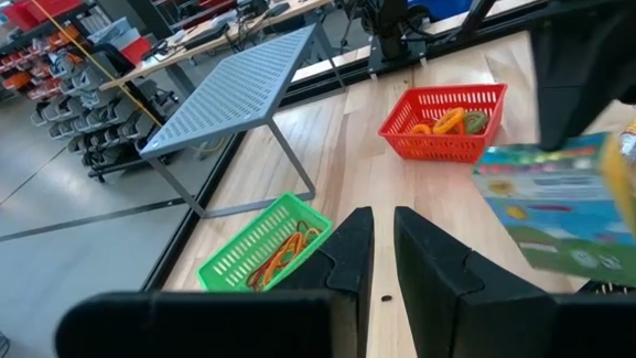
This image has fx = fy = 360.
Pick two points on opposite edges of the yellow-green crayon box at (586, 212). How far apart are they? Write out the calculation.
Actual span ≈ 7.9 cm
Edge pixels: (515, 243), (635, 191)
Span in pixels = √((635 − 515)² + (243 − 191)²) = 131 px
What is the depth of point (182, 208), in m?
2.312
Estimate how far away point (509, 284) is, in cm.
6.1
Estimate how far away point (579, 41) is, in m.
0.191
